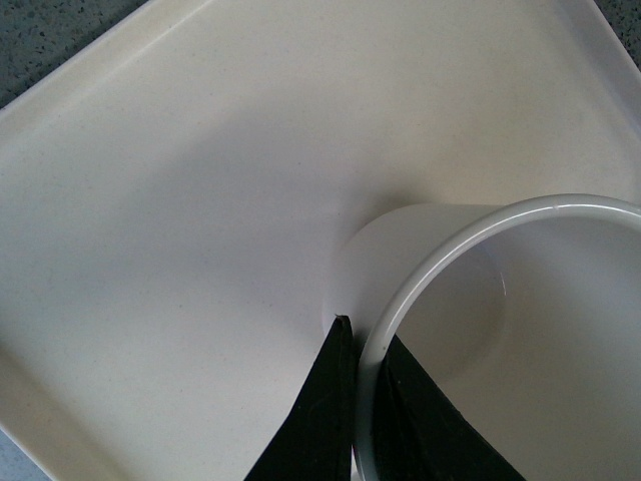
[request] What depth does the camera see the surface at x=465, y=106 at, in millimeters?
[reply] Around 181 millimeters.
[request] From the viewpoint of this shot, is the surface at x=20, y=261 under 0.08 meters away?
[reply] No
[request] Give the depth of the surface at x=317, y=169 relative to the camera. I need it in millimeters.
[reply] It's 173 millimeters away.
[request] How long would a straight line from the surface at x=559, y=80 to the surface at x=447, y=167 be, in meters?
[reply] Straight line: 0.071 meters.
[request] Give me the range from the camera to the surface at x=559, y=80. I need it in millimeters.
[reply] Roughly 187 millimeters.
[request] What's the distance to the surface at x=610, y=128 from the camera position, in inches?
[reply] It's 7.5 inches away.
